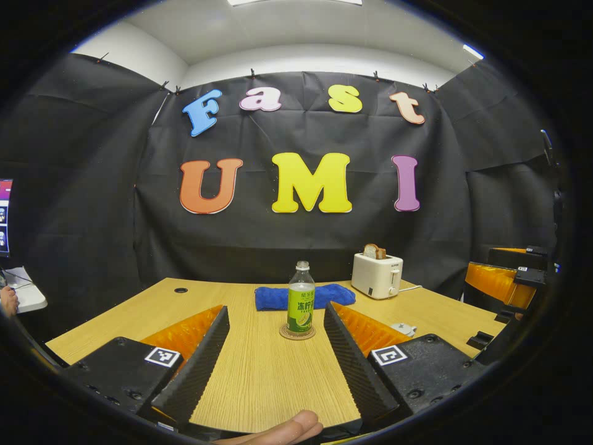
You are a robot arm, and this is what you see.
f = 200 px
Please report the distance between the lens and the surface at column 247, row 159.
798 millimeters
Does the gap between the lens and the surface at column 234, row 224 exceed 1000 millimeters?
no
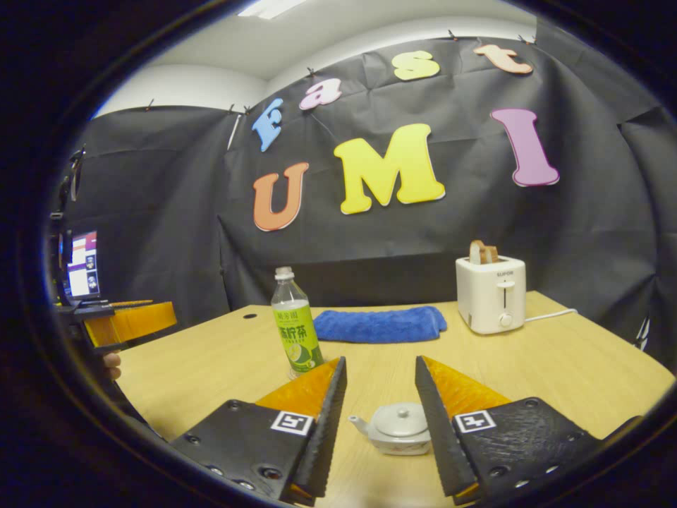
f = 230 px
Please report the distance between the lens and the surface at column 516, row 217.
479 millimeters
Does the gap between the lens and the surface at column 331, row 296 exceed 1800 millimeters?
no
